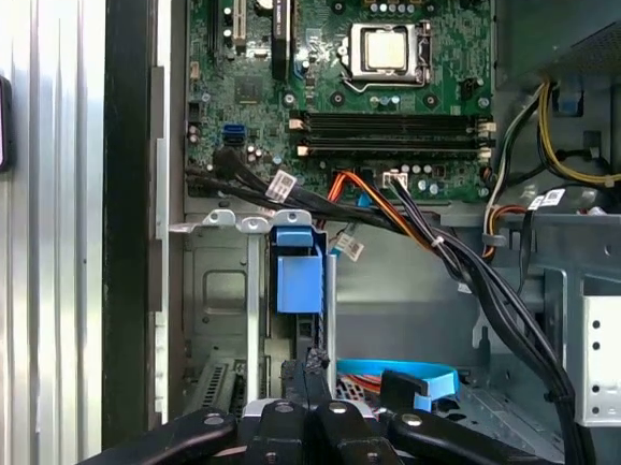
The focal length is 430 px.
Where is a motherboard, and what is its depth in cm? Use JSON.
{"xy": [343, 59], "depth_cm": 33.7}
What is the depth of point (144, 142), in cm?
18.0
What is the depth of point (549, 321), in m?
0.34
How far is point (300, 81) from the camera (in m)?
0.34
